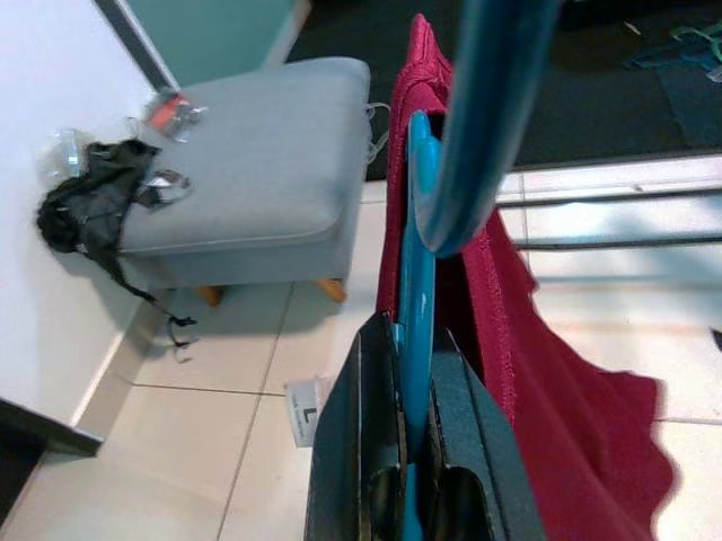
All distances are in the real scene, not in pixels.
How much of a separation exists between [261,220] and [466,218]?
0.756 metres

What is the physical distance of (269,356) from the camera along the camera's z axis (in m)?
1.035

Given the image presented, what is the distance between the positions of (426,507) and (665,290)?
993mm

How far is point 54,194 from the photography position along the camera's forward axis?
34.80 inches

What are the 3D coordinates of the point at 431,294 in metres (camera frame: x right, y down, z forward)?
(0.012, 0.005, 0.078)

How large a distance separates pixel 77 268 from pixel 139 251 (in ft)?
0.757

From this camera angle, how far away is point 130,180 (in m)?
0.882

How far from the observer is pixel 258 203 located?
80.3cm

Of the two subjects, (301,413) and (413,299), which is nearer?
(413,299)

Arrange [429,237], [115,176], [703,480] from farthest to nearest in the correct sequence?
1. [115,176]
2. [703,480]
3. [429,237]

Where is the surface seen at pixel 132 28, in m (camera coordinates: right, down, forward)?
(-0.549, -0.566, 1.114)

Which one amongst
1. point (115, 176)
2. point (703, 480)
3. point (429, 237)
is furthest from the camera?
point (115, 176)

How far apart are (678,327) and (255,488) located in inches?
32.87

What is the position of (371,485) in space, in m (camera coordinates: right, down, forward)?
(0.002, 0.031, 0.064)

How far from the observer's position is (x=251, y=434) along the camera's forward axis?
3.068ft

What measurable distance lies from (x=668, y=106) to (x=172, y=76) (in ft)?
4.269

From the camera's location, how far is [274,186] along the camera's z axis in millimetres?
818

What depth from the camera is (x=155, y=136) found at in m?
1.014

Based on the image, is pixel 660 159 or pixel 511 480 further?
pixel 660 159

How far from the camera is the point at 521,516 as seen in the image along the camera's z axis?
65 mm

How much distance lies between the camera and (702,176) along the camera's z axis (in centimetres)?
102.7

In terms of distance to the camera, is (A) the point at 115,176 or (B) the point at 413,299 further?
(A) the point at 115,176

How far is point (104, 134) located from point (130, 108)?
0.362 feet
